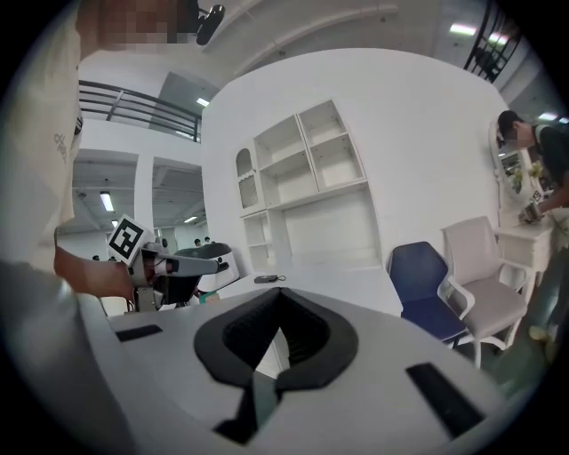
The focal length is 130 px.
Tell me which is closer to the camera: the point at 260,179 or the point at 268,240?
the point at 260,179

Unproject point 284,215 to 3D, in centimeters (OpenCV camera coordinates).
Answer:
(2.3, -7.9, 120.3)

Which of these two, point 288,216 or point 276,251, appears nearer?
point 276,251

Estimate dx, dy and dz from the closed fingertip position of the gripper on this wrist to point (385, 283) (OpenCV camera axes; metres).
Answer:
(0.477, 0.219, 0.389)

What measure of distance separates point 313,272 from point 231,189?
128.8 centimetres

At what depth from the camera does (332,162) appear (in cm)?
95.3

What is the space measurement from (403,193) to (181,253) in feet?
6.15

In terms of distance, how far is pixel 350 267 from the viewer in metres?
0.79

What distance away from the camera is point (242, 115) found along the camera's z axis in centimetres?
140.3

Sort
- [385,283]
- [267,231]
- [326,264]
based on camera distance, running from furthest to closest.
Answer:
[267,231]
[326,264]
[385,283]

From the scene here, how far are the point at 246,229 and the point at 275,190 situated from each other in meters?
0.42

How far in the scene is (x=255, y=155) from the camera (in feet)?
3.31

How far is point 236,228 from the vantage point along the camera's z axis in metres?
1.53

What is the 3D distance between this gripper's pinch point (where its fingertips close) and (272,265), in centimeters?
117.6

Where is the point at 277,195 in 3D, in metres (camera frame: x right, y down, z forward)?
(-0.040, -0.260, 1.175)

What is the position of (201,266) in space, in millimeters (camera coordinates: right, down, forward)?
(-132, 69, 196)

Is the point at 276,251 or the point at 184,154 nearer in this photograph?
the point at 276,251

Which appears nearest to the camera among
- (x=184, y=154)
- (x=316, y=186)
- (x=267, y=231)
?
(x=316, y=186)

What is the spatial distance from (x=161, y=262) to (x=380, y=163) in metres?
1.19

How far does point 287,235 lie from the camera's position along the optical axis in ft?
3.90

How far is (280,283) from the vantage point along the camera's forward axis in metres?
0.82

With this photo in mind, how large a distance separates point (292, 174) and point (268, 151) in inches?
13.60

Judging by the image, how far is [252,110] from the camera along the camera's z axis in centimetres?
132.1

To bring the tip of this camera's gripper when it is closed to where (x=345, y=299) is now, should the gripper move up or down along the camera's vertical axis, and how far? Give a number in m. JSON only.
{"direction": "down", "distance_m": 0.259}

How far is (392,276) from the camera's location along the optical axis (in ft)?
2.27

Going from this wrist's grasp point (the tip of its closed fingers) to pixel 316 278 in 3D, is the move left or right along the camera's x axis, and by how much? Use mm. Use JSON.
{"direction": "right", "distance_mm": 218}

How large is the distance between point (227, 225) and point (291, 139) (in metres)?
1.21
